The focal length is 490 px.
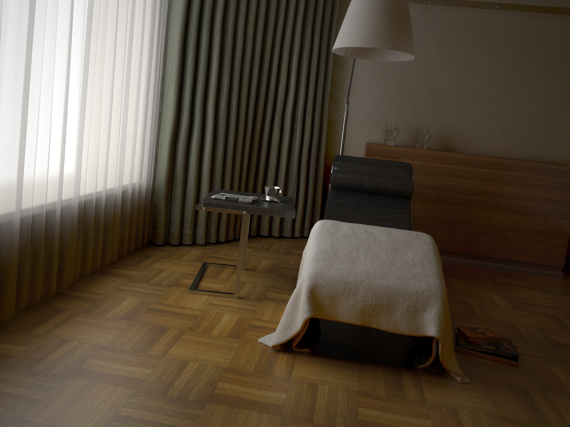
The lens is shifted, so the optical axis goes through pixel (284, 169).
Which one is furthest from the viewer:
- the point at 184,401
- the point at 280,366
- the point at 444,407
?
the point at 280,366

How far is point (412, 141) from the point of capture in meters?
4.47

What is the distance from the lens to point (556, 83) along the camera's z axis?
14.0 feet

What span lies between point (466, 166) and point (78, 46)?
3.01m

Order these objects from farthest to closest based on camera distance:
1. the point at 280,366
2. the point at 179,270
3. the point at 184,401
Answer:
the point at 179,270
the point at 280,366
the point at 184,401

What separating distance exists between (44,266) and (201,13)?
6.69ft

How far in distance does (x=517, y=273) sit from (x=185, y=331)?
112 inches

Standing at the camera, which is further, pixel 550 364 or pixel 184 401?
pixel 550 364

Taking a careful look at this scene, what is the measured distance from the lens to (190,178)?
3615 mm

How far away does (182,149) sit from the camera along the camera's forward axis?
355 centimetres

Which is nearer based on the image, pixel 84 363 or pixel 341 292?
pixel 84 363

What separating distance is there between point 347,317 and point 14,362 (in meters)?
1.29

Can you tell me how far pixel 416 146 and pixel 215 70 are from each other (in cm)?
181

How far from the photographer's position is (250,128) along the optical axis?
153 inches

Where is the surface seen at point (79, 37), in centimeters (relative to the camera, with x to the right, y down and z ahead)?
(-100, -64, 238)

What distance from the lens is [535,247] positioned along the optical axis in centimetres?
397

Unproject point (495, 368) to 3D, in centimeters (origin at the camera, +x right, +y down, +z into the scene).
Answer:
(95, 90, 221)

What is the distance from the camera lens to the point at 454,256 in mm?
4091

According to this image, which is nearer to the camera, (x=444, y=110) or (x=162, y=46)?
(x=162, y=46)

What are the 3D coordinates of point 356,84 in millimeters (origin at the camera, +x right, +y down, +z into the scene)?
(655, -774, 4500)

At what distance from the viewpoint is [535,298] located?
3.32m

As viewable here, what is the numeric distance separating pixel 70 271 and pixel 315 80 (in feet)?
8.40

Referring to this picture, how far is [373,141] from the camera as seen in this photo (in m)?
4.52
